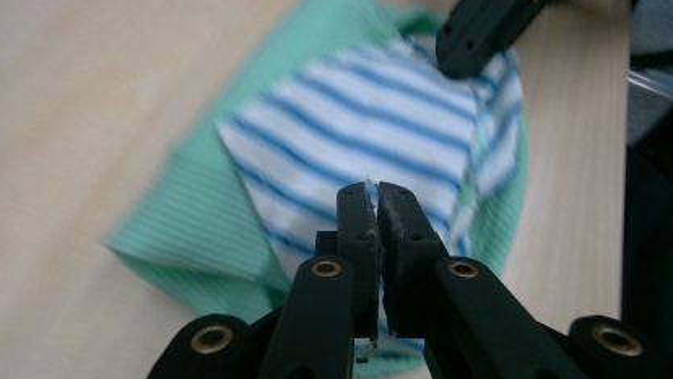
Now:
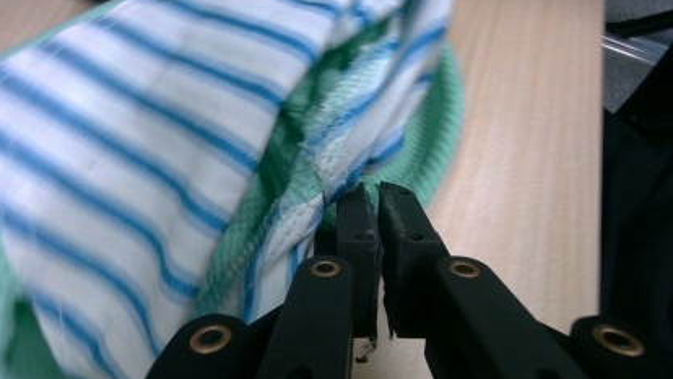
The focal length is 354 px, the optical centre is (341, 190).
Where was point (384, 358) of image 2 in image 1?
hidden
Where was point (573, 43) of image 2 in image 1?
[603, 93]
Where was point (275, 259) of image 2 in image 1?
hidden
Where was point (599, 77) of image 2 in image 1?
[624, 123]
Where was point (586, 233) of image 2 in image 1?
[611, 248]
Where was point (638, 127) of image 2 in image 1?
[653, 161]
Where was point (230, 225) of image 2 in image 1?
hidden
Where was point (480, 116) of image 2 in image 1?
[528, 150]
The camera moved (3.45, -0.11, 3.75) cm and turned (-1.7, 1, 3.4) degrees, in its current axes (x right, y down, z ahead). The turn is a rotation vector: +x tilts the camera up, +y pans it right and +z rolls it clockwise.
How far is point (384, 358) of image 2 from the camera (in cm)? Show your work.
Same point in image 1: hidden, so can't triangulate
Depth ≈ 10.1 cm
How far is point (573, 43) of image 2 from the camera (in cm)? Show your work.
Same point in image 1: (603, 93)
Lens distortion: small
With the camera's turn undone = (603, 93) rotated by (1.7, -1, -3.4) degrees = (589, 68)
Shift in y = 68 − 43 = 25 px
Pixels from centre = 68 − 190 = -122 px
Depth = (focal length × move down − pixels from centre × move ahead) / shift = (354 × (-0.11) − (-122) × 3.75) / 25 = (-38.94 − (-457.5)) / 25 = 418.56 / 25 = 16.7 cm
